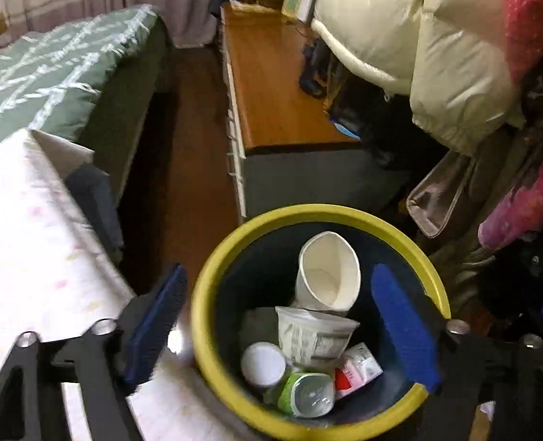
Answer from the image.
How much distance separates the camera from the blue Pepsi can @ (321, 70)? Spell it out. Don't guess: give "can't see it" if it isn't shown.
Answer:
can't see it
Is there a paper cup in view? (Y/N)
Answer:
Y
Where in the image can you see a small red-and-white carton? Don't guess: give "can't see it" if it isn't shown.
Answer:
(356, 371)
